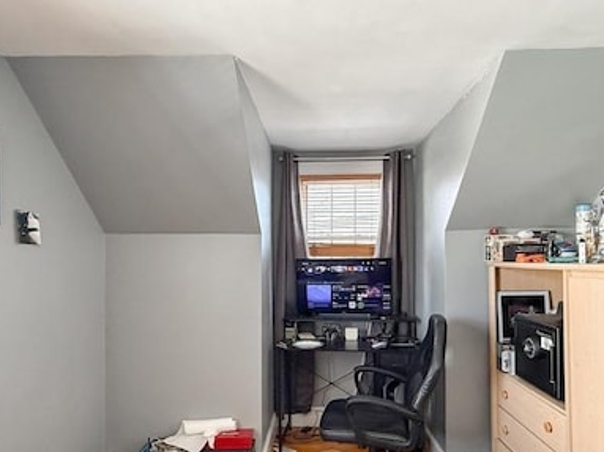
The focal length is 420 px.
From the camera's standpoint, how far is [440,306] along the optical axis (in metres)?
2.83

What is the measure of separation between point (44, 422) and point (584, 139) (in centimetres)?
320

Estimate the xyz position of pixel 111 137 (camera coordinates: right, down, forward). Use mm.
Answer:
(-1007, -453, 2260)

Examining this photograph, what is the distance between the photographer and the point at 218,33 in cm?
181

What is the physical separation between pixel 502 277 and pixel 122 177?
235cm

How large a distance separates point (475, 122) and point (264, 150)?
4.62 ft

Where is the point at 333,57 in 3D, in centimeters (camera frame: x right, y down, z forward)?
(14, -76, 201)

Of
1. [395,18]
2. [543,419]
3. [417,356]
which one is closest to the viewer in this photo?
[395,18]

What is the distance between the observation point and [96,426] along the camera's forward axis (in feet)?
8.29

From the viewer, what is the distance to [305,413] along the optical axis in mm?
3376

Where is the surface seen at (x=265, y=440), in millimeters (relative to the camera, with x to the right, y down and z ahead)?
(-248, 1460, 2745)

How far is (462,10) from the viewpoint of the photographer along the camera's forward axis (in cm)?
166

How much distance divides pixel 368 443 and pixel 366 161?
2256 millimetres

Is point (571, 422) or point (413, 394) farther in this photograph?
point (413, 394)

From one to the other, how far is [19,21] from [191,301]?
5.48ft

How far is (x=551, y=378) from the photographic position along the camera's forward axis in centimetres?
197

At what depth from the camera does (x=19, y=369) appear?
1.92 meters

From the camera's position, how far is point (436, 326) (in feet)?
7.53

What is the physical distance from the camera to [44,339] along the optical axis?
6.90ft

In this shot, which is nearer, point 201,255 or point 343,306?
point 201,255

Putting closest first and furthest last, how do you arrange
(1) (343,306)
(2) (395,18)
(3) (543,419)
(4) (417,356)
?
(2) (395,18), (3) (543,419), (4) (417,356), (1) (343,306)

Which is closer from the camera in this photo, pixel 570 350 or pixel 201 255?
pixel 570 350

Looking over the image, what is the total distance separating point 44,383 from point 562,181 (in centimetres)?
307
